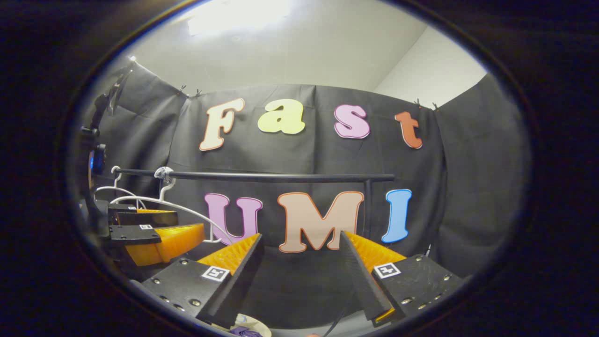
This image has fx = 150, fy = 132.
From the lens, the surface at (x=317, y=222) is about 565 millimetres away.
From the lens, the surface at (x=337, y=222) is about 567 millimetres away.
From the lens, the surface at (x=209, y=188) is about 626 millimetres away.
From the lens, the surface at (x=238, y=200) is about 595 millimetres away.
From the lens, the surface at (x=314, y=157) is about 653 millimetres away.
